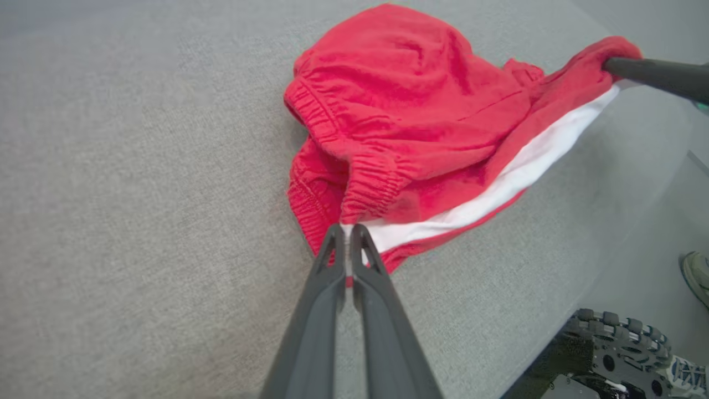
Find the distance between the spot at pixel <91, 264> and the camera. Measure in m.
0.153 meters
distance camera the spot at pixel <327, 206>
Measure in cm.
17.1 centimeters
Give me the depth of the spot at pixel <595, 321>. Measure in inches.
17.2 inches
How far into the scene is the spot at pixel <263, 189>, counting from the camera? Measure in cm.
19.0 centimeters
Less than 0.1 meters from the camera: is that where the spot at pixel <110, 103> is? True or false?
false
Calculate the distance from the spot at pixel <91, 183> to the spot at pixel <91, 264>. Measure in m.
0.055 meters
